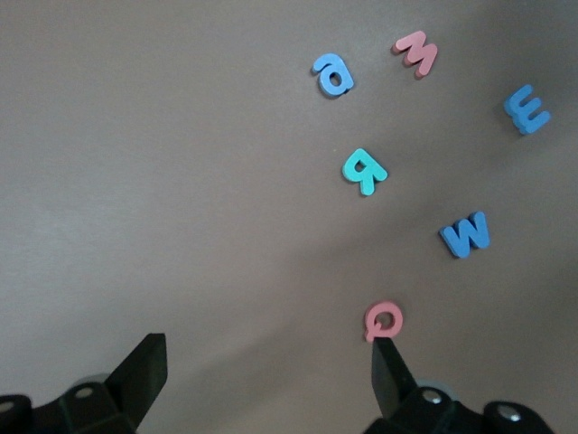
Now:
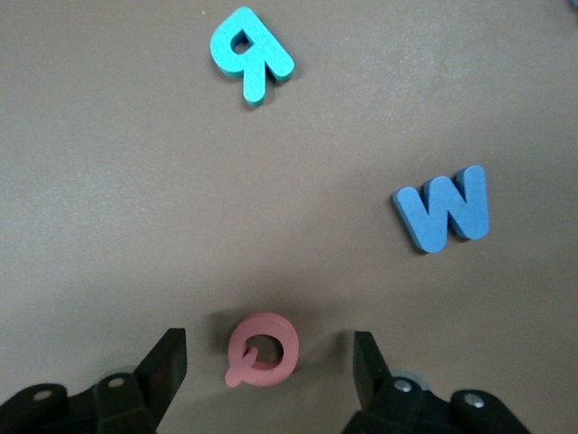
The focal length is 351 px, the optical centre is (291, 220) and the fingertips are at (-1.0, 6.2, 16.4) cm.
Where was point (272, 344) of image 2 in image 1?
[387, 316]
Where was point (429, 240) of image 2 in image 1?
[460, 251]
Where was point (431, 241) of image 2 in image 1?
[461, 251]
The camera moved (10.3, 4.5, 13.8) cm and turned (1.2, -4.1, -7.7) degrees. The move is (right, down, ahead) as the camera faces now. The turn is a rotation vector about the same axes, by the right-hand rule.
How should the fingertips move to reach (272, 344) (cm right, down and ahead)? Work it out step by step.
Match in image 1: (387, 316)
Lens distortion: small
Corrected for the turn = (387, 316) rotated by (-1.2, 4.1, 7.7) degrees = (400, 340)
Parallax in x = 400 − 272 = 128 px
Pixels from centre = 400 − 291 = 109 px
Depth = (focal length × move right − pixels from centre × move ahead) / parallax = (351 × 10.3 − 109 × 13.8) / 128 = (3615.3 − 1504.2) / 128 = 2111.1 / 128 = 16.5 cm
Right of the camera = (x − centre x) × depth / focal length = (272 − 291) × 16.5 / 351 = -0.9 cm
Down from the camera = (y − centre y) × depth / focal length = (344 − 220) × 16.5 / 351 = 5.8 cm
From the fingertips = (right, down, depth) − fingertips = (-0.9, 5.8, 16.5) − (-1.0, 6.2, 16.4) = (0.1, -0.4, 0.1) cm
Would the fingertips close on that exact spot? yes
